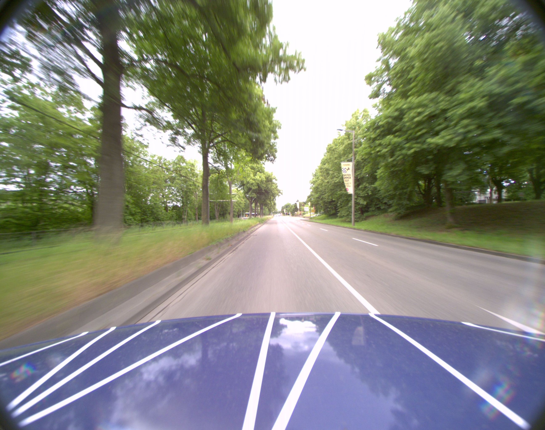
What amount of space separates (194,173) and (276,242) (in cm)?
3095

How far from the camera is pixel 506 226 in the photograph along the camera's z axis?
35.0 ft

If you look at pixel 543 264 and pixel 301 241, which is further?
pixel 301 241

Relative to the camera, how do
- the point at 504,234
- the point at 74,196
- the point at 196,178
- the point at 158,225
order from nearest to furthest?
the point at 504,234 < the point at 74,196 < the point at 158,225 < the point at 196,178

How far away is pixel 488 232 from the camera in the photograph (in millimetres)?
10670

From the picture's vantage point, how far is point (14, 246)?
40.3 feet

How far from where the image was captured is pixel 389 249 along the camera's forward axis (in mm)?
9088

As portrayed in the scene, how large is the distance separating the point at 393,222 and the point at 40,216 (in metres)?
30.9

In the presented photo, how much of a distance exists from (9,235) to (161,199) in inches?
652

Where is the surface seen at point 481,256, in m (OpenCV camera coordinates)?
(8.13, 1.53, 7.48)

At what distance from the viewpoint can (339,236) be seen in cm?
1463

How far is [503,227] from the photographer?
10.7 metres

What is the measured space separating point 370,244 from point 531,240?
248 inches

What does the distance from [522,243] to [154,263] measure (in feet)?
45.0

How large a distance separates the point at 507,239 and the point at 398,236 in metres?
4.58

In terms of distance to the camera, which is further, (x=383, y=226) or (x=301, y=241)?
(x=383, y=226)

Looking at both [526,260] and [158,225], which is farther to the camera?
[158,225]

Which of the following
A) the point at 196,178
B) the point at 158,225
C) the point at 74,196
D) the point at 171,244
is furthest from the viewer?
the point at 196,178

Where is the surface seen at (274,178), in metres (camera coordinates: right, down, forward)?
(0.10, -7.16, 35.55)

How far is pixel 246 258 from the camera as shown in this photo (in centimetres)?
767

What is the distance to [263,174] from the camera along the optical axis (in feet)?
107

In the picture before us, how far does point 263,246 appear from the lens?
10.3 metres

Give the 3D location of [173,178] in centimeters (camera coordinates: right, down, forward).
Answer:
(-1864, -715, 3566)
